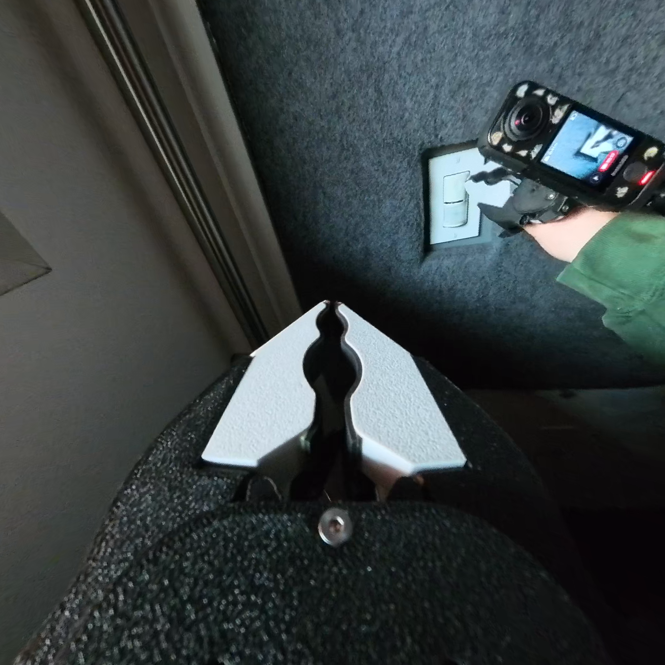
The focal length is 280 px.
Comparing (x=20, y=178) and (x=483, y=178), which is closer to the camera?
(x=20, y=178)

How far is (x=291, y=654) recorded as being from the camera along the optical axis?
37 mm

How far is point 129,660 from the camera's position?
0.120ft

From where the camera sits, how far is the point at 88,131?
22.7 cm

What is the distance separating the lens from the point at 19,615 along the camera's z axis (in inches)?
7.17

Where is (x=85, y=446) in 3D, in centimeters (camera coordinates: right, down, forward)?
(-19.7, 9.1, 22.2)

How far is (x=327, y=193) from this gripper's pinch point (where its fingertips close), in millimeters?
254

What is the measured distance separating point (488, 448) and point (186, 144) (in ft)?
1.205

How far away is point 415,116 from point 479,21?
0.265 feet

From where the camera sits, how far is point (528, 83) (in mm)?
172

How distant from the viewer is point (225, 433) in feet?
0.229

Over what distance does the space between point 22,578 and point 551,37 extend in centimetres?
59.5

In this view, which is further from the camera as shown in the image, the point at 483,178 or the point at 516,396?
the point at 516,396

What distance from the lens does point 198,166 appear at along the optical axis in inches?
11.93

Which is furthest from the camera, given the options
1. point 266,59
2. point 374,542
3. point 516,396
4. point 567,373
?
point 516,396

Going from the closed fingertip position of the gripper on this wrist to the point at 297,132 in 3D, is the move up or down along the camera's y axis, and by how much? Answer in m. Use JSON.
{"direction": "up", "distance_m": 0.209}

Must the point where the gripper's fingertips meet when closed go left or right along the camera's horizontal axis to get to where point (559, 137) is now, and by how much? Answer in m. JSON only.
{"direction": "right", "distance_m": 0.144}

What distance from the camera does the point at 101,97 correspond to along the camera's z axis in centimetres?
23.5

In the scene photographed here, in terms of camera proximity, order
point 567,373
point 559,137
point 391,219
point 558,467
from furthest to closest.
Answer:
point 558,467, point 567,373, point 391,219, point 559,137

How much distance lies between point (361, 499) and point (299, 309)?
280 millimetres

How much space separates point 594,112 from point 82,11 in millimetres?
377

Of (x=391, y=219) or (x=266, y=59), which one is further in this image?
(x=391, y=219)

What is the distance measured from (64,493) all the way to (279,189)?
1.174 feet

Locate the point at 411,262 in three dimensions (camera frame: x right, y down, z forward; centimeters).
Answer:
(11.3, -10.0, 39.8)

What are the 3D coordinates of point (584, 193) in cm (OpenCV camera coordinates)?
(16.7, -9.3, 18.5)

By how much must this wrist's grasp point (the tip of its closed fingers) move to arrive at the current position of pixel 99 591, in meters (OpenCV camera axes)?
(-0.038, 0.057, -0.107)

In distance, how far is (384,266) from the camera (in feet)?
1.322
